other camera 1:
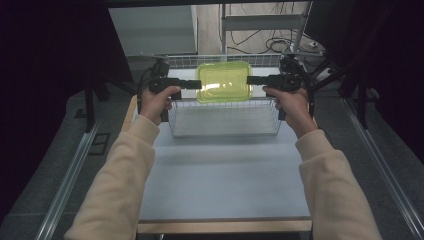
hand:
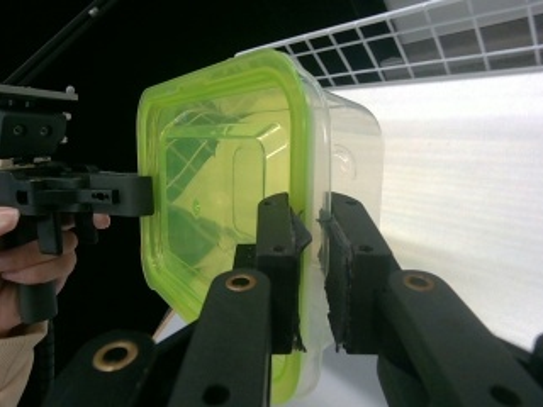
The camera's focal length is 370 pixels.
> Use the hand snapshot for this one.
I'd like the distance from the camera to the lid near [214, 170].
about 196 millimetres
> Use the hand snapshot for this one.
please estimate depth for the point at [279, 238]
about 83 millimetres
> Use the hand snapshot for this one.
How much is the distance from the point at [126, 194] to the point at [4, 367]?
about 195 millimetres
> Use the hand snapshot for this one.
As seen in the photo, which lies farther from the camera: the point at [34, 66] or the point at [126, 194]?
the point at [34, 66]
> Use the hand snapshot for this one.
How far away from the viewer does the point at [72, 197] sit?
about 219 millimetres
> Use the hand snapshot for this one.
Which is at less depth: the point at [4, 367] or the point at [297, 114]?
the point at [297, 114]
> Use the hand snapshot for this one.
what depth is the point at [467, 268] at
about 341 millimetres
